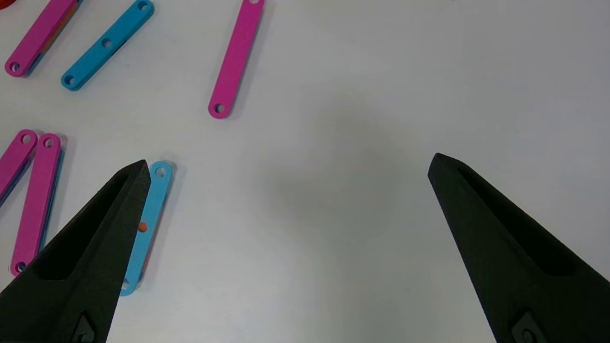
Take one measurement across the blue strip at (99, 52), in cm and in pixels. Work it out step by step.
True size ≈ 11.7 cm
Edges: (65, 87), (150, 1)
Size in pixels = √((150 - 65)² + (87 - 1)²) = 121 px
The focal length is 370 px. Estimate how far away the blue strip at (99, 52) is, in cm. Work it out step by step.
Depth = focal length × true size / size in pixels = 370 × 11.7 / 121 = 35.8 cm
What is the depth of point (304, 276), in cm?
31.4
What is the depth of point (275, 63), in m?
0.35
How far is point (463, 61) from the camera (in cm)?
34.1
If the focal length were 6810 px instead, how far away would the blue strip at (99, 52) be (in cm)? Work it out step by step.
Depth = focal length × true size / size in pixels = 6810 × 11.7 / 121 = 658.5 cm
